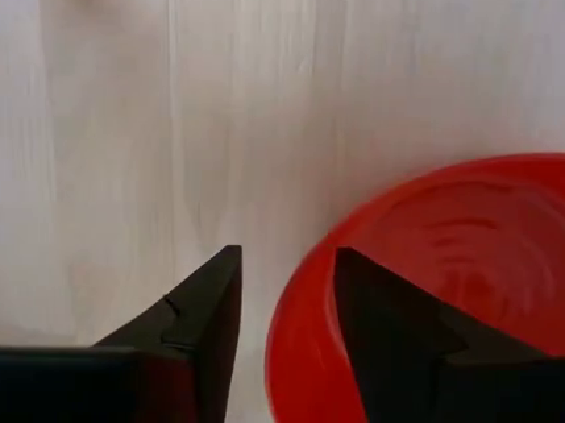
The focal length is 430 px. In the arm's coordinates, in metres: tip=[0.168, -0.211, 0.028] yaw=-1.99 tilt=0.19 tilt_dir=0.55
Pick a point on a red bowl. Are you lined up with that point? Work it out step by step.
Red bowl: pixel (481, 277)
Spot straight below the gripper: (295, 215)
Error right in the image ≈ 0.063 m
Error up in the image ≈ -0.019 m
Image right, in the arm's axes = (cos(yaw), sin(yaw)) = (cos(-1.99), sin(-1.99)) = (-0.407, -0.913)
Image up, in the arm's axes = (-sin(yaw), cos(yaw)) = (0.913, -0.407)
Move = error right × image right + error up × image up = 0.063 × (-0.407, -0.913) + (-0.019) × (0.913, -0.407) = (-0.043, -0.050) m
Target = tip + move = (0.168, -0.211) + (-0.043, -0.050) = (0.125, -0.261) m
Distance to move = √((-0.043)² + (-0.050)²) = 0.066 m
Lined up (within 0.02 m)? 0.066 ≥ 0.02, so no
